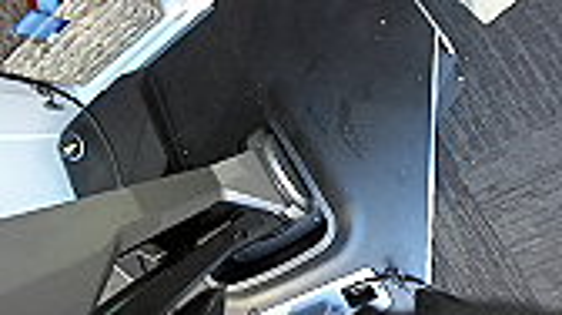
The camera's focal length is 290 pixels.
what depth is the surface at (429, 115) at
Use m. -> 0.361 m
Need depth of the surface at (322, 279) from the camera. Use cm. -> 40.2 cm
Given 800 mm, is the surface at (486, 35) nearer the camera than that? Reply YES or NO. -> YES
